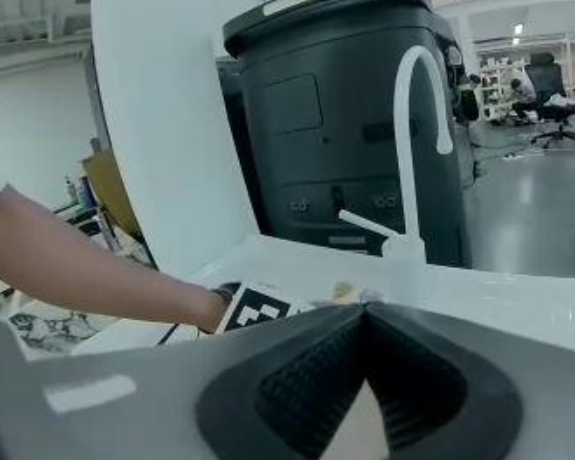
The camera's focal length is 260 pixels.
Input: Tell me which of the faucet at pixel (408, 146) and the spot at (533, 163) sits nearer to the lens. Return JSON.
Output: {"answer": "faucet at pixel (408, 146)"}
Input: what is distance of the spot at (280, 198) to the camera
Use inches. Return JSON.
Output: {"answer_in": 27.6}
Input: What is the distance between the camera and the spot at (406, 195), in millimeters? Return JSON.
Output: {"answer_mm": 264}
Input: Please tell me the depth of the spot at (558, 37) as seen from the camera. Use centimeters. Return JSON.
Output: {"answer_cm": 225.1}
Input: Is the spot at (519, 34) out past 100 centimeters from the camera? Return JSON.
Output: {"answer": true}
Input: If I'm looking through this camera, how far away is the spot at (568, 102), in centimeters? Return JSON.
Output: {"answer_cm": 148.3}
